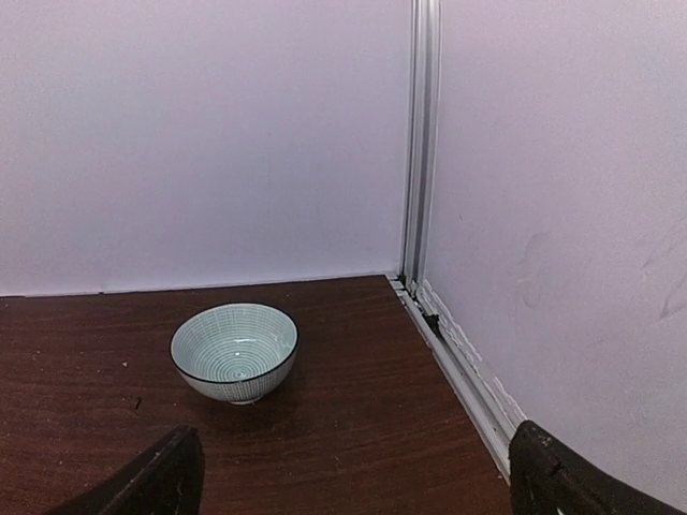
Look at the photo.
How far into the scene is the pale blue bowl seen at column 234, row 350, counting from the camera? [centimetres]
32.5 centimetres.
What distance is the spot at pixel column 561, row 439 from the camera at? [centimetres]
24.7 centimetres.
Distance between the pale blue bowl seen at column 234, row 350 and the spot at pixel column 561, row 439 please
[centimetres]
30.8 centimetres.
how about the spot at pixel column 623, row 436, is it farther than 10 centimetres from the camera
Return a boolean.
True
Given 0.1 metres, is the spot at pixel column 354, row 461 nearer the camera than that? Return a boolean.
False
